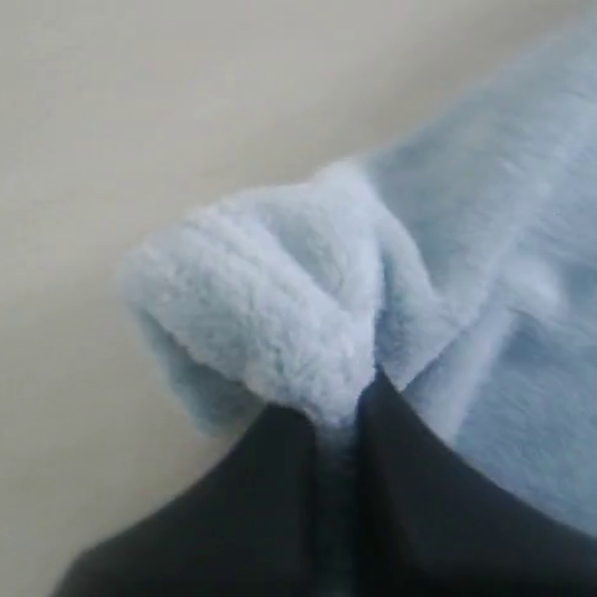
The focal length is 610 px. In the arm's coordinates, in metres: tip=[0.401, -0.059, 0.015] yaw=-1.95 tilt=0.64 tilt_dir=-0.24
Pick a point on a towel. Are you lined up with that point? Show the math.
Towel: at (274, 312)
Where the gripper would land, going straight down: (351, 435)
Gap right in the image ≈ -0.012 m
Gap up in the image ≈ 0.021 m
Image right, in the arm's axes = (cos(yaw), sin(yaw)) = (cos(-1.95), sin(-1.95)) = (-0.370, -0.929)
Image up, in the arm's axes = (-sin(yaw), cos(yaw)) = (0.929, -0.370)
Move = gap right * image right + gap up * image up = -0.012 * (-0.370, -0.929) + 0.021 * (0.929, -0.370) = (0.024, 0.003) m
New position = tip + move = (0.401, -0.059) + (0.024, 0.003) = (0.425, -0.056) m
Length of the move = sqrt(0.024^2 + 0.003^2) = 0.024 m
Lined up (within 0.02 m)? 0.024 >= 0.02, so no
